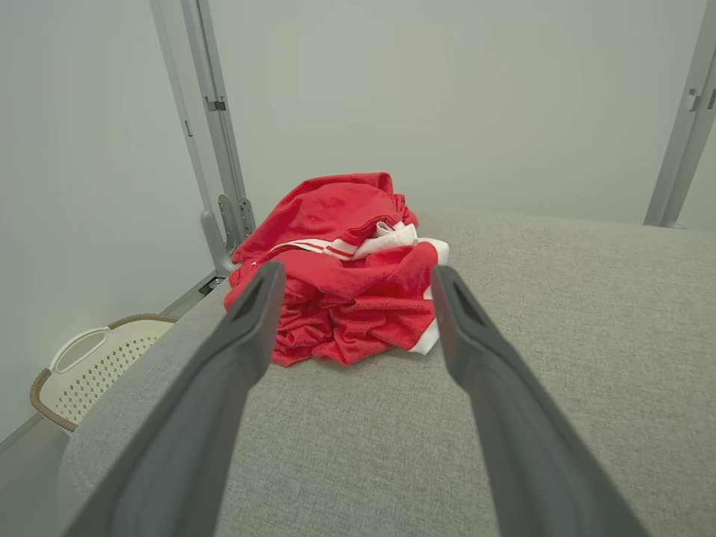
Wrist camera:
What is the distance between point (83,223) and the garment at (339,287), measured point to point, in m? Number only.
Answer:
0.581
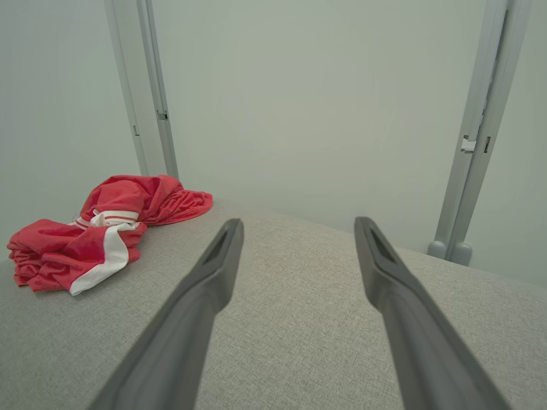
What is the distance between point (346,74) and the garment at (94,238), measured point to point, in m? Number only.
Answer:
0.593
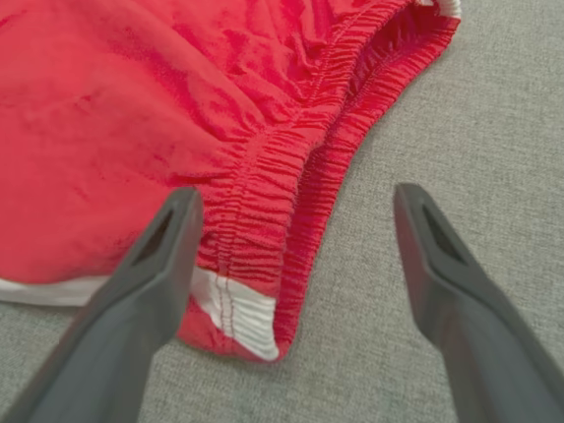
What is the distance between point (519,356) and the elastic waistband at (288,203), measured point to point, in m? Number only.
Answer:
0.076
